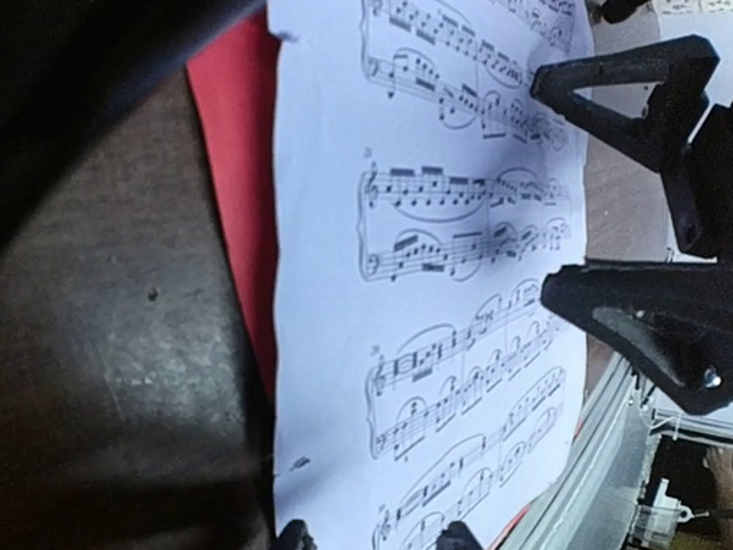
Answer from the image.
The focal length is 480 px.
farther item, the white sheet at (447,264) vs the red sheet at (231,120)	The white sheet.
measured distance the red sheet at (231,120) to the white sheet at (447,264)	7.7 cm.
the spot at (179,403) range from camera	8.0 cm.
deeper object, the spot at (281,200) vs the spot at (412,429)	The spot at (412,429).
